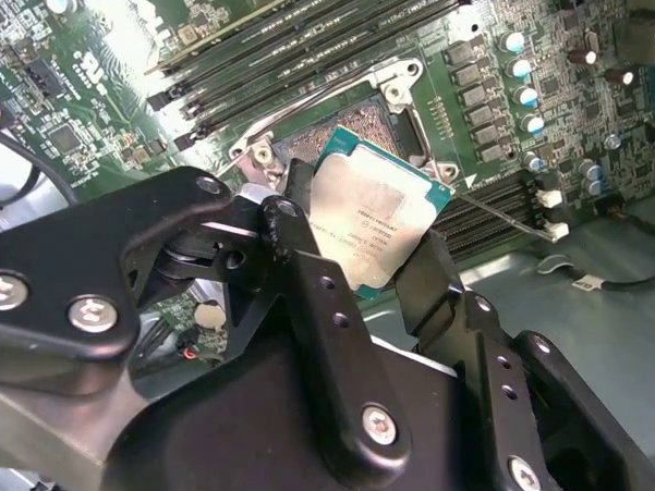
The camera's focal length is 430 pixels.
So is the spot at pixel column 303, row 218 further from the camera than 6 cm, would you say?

Yes.

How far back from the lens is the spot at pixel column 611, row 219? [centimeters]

It's 23.8 cm away.

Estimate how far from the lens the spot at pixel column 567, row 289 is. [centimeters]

21.9 cm or so.

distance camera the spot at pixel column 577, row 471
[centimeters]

9.2 cm, roughly.

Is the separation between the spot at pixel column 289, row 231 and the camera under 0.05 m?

No.

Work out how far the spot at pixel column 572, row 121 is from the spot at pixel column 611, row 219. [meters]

Somewhere around 0.064 m.

